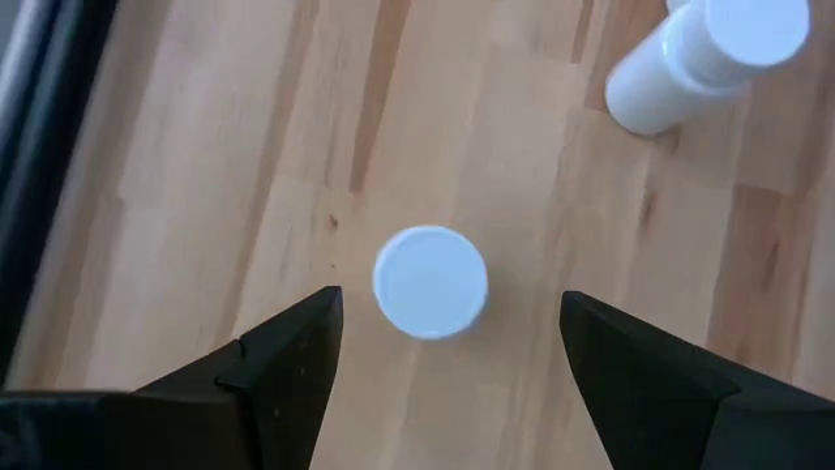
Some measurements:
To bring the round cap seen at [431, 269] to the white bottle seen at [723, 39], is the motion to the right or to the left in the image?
Right
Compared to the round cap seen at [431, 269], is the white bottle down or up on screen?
Up
